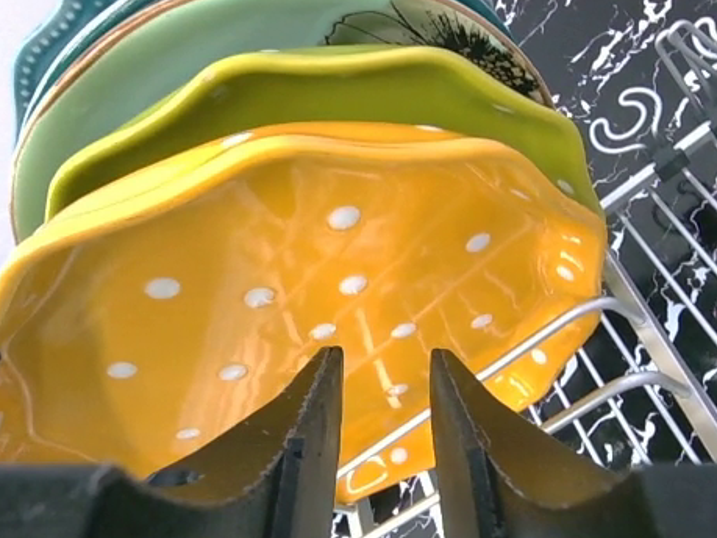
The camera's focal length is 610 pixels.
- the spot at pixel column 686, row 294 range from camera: 15.5in
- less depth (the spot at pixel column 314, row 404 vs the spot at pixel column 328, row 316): The spot at pixel column 314, row 404
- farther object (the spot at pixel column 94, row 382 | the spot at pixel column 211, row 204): The spot at pixel column 94, row 382
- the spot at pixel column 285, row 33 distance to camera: 6.8in
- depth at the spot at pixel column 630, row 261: 16.9in
